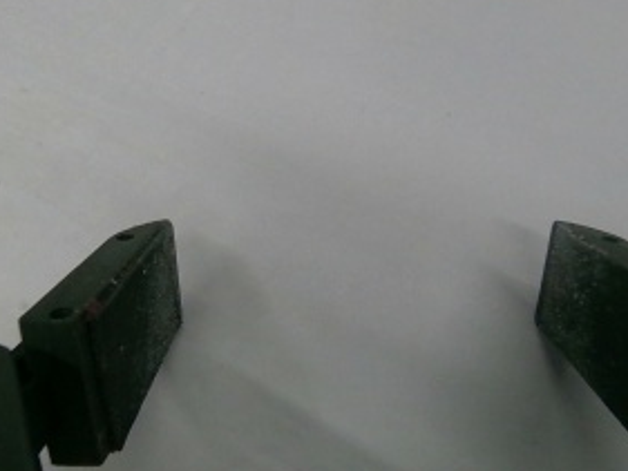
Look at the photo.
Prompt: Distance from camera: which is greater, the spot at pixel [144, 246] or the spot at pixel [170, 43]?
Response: the spot at pixel [170, 43]

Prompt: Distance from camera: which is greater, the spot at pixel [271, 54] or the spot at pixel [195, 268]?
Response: the spot at pixel [271, 54]

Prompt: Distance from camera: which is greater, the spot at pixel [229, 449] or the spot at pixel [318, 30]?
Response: the spot at pixel [318, 30]

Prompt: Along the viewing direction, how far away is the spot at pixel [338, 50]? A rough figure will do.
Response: about 14 cm

